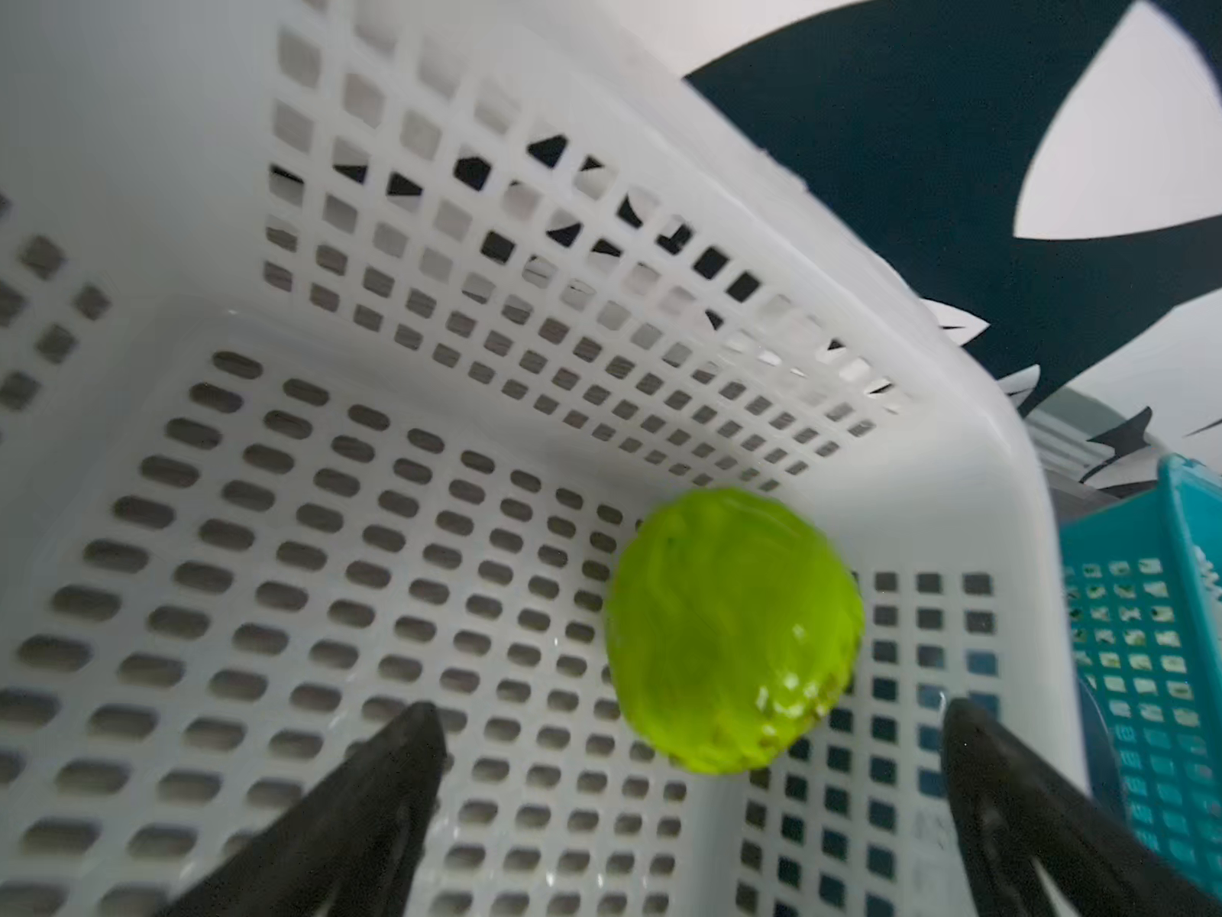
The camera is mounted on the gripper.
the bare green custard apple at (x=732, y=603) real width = 7 cm.
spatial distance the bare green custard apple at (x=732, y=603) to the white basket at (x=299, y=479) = 12 cm.
